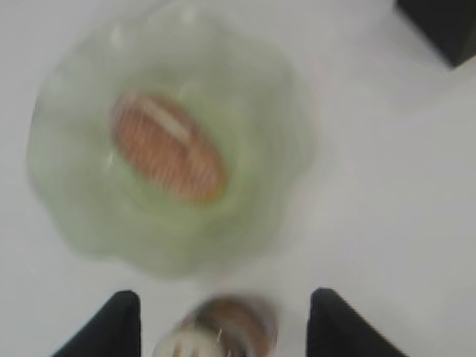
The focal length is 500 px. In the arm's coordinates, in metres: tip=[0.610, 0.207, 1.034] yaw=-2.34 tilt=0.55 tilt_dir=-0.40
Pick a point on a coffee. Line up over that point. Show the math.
Coffee: pixel (215, 354)
Where the gripper would land: (294, 287)
Gap right in the image ~ -0.025 m
Gap up in the image ~ -0.024 m
Image right, in the arm's axes = (cos(yaw), sin(yaw)) = (cos(-2.34), sin(-2.34)) = (-0.696, -0.718)
Image up, in the arm's axes = (-sin(yaw), cos(yaw)) = (0.718, -0.696)
Move = gap right * image right + gap up * image up = -0.025 * (-0.696, -0.718) + (-0.024) * (0.718, -0.696) = (0.000, 0.035) m
New position = tip + move = (0.610, 0.207) + (0.000, 0.035) = (0.610, 0.242) m
Distance to move = sqrt(0.000**2 + 0.035**2) = 0.035 m
Lined up already (within 0.02 m)? 0.035 >= 0.02, so no
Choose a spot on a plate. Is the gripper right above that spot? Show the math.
Plate: pixel (81, 222)
Where the gripper would land: (294, 287)
Gap right in the image ~ -0.160 m
Gap up in the image ~ 0.049 m
Image right, in the arm's axes = (cos(yaw), sin(yaw)) = (cos(-2.34), sin(-2.34)) = (-0.696, -0.718)
Image up, in the arm's axes = (-sin(yaw), cos(yaw)) = (0.718, -0.696)
Move = gap right * image right + gap up * image up = -0.160 * (-0.696, -0.718) + 0.049 * (0.718, -0.696) = (0.147, 0.081) m
New position = tip + move = (0.610, 0.207) + (0.147, 0.081) = (0.757, 0.288) m
Distance to move = sqrt(0.147**2 + 0.081**2) = 0.168 m
Lined up (within 0.02 m)? 0.168 >= 0.02, so no
